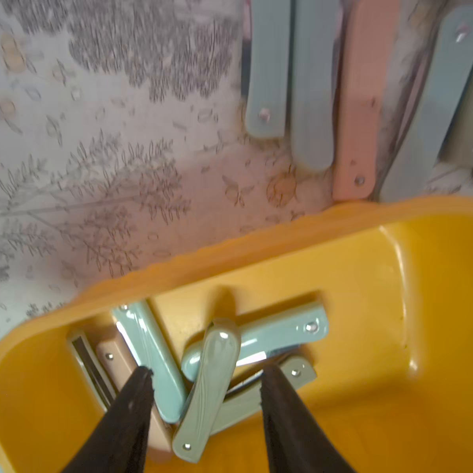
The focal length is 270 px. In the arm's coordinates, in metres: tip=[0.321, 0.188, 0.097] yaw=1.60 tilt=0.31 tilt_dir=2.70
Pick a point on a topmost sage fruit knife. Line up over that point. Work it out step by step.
Topmost sage fruit knife: at (205, 392)
Where the gripper would land: (189, 297)
Offset right in the image ≈ 0.009 m
Offset up in the image ≈ -0.056 m
Image right, in the arm's axes = (cos(yaw), sin(yaw)) = (cos(1.60), sin(1.60)) = (-0.029, 1.000)
Image up, in the arm's axes = (-sin(yaw), cos(yaw)) = (-1.000, -0.029)
Move = offset right × image right + offset up × image up = 0.009 × (-0.029, 1.000) + (-0.056) × (-1.000, -0.029) = (0.056, 0.011) m
Goal = tip + move = (0.321, 0.188) + (0.056, 0.011) = (0.377, 0.199) m
Distance to move = √(0.056² + 0.011²) = 0.057 m
Lined up before moving (within 0.02 m)? 0.057 ≥ 0.02, so no
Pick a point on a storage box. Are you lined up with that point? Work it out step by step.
Storage box: at (445, 286)
Where the gripper would land: (189, 297)
Offset right in the image ≈ 0.138 m
Offset up in the image ≈ 0.015 m
Image right, in the arm's axes = (cos(yaw), sin(yaw)) = (cos(1.60), sin(1.60)) = (-0.029, 1.000)
Image up, in the arm's axes = (-sin(yaw), cos(yaw)) = (-1.000, -0.029)
Move = offset right × image right + offset up × image up = 0.138 × (-0.029, 1.000) + 0.015 × (-1.000, -0.029) = (-0.019, 0.138) m
Goal = tip + move = (0.321, 0.188) + (-0.019, 0.138) = (0.302, 0.326) m
Distance to move = √((-0.019)² + 0.138²) = 0.139 m
Lined up (within 0.02 m)? 0.139 ≥ 0.02, so no
